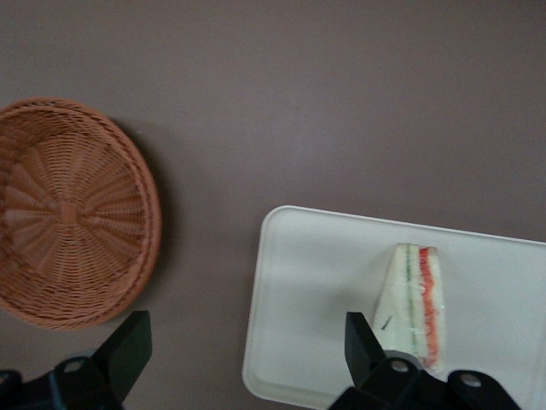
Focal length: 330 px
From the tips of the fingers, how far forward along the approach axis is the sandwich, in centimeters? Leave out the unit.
18.2
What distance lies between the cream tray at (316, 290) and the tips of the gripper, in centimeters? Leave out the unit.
27.7
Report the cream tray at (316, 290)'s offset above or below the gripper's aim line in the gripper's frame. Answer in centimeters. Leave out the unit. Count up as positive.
-9.6
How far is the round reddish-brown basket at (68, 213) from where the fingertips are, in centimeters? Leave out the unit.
39.8
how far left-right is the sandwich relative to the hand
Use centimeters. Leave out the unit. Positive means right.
+16.3
